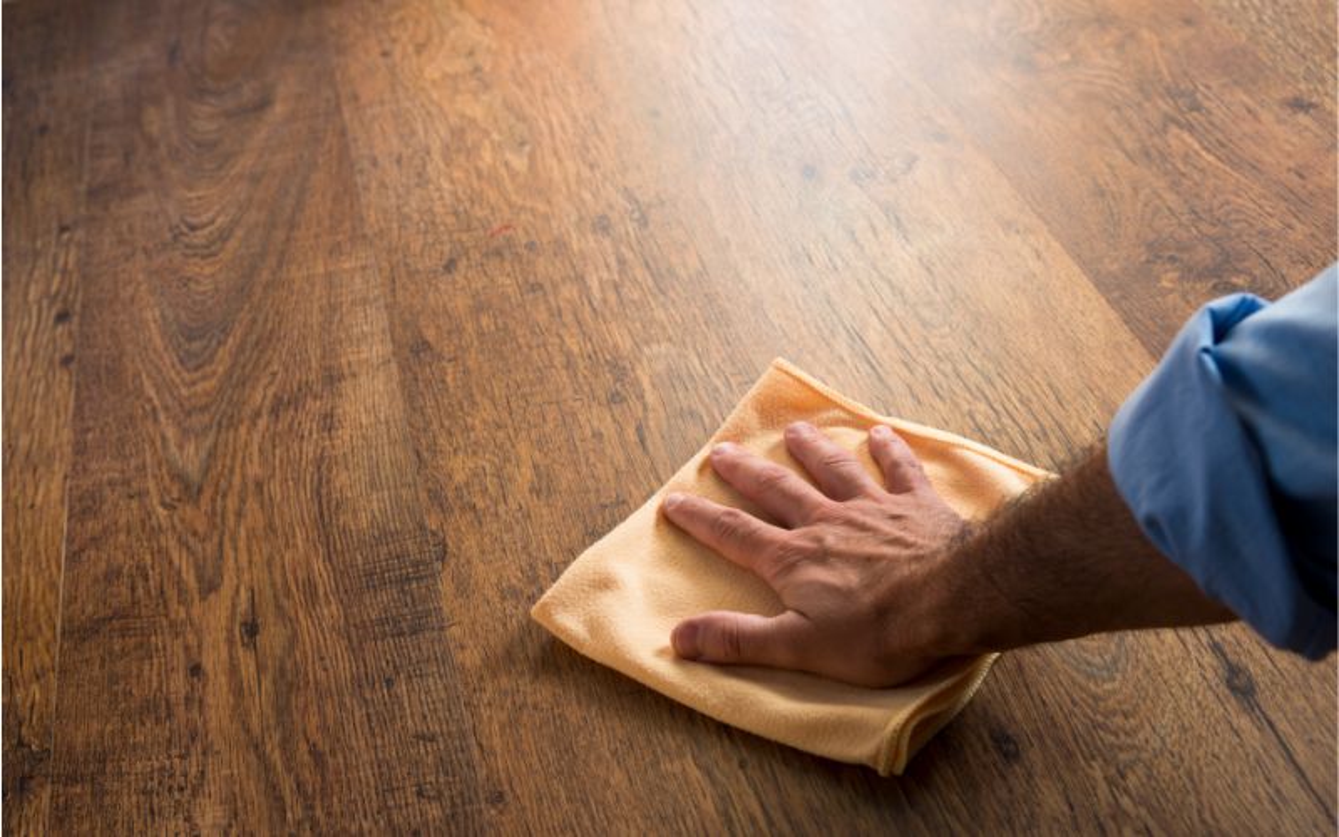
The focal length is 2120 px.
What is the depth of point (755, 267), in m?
1.512
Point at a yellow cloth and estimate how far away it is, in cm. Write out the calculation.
Pixel: (702, 581)
Endpoints: (561, 636), (1043, 476)
Size in the image = √((1043 − 561)² + (636 − 476)²) = 508 px
Physical size ≈ 30.2 cm
Depth = focal length × physical size / size in the image = 2120 × 30.2 / 508 = 126.0 cm
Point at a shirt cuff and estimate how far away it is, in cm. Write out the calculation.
Pixel: (1212, 486)
Endpoints: (1162, 359), (1272, 643)
Size in the image = √((1272 − 1162)² + (643 − 359)²) = 305 px
Physical size ≈ 13.7 cm
Depth = focal length × physical size / size in the image = 2120 × 13.7 / 305 = 95.2 cm
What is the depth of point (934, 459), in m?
1.306
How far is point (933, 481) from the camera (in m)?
1.290
